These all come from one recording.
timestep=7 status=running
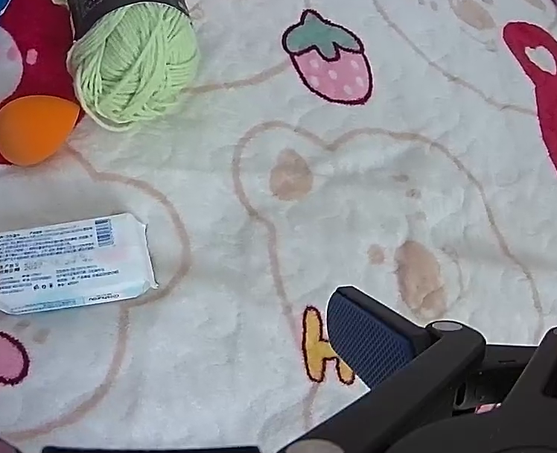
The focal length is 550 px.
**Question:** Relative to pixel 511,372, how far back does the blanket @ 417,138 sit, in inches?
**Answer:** 10.9 inches

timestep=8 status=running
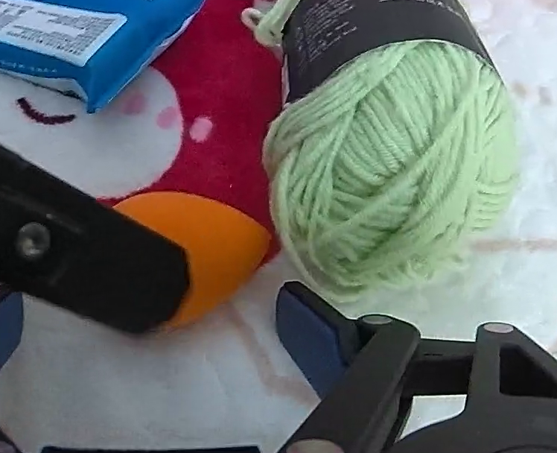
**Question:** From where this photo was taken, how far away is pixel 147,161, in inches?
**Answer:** 7.2 inches

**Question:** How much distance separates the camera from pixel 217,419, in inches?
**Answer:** 5.5 inches

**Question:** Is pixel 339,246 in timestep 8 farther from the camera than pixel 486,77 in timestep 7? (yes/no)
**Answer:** no

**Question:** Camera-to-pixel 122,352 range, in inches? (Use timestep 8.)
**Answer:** 5.7 inches

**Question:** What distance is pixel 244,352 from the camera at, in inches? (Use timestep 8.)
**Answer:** 5.9 inches

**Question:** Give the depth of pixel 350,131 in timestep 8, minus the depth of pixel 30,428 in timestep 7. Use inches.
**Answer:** -4.4 inches

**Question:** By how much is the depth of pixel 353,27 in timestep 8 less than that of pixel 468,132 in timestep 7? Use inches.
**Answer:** 9.5 inches

